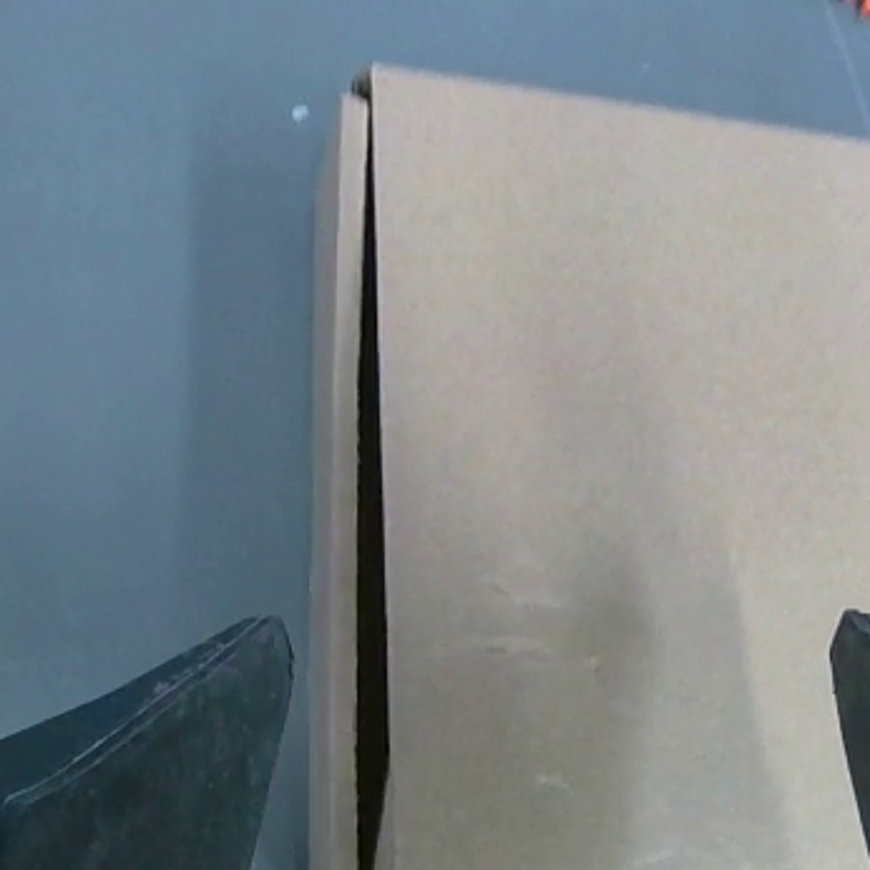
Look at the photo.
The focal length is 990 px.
Laterally, the paper box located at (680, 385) lies away from the gripper tips by 2.4 centimetres right.
The remaining forward travel before the fingers are even with the paper box is 6.4 centimetres.
